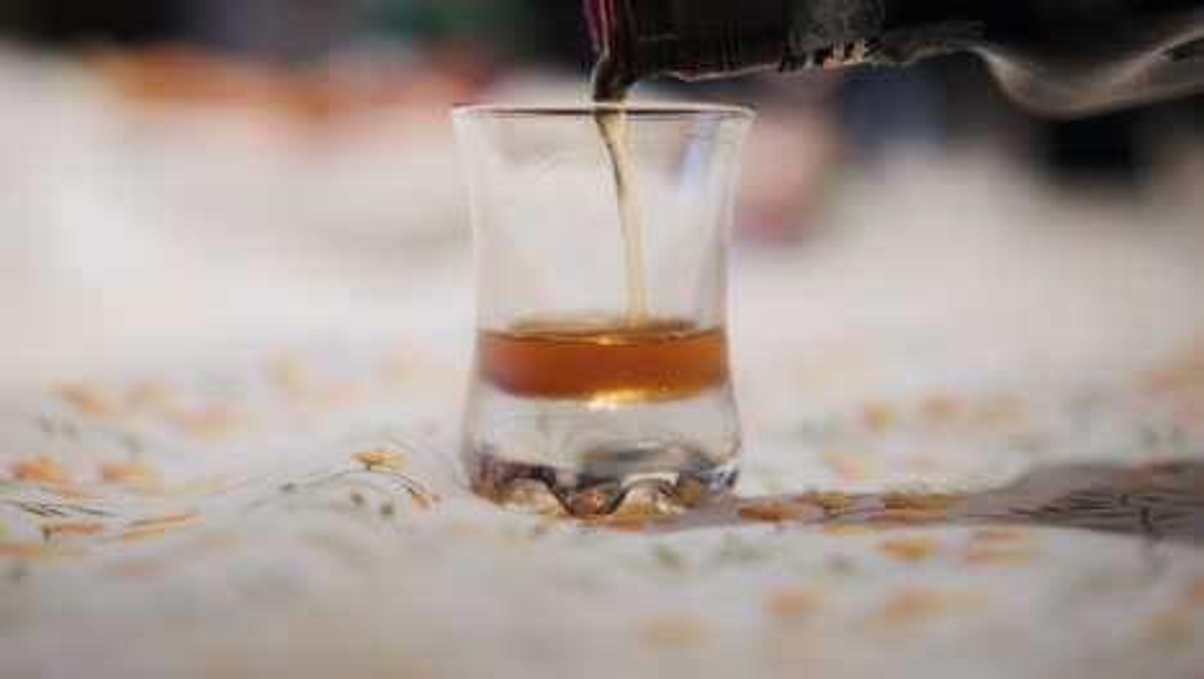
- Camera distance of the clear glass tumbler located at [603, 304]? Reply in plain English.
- About 293mm from the camera.
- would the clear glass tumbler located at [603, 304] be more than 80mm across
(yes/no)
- no
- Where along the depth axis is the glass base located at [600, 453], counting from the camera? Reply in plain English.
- 284mm or so.
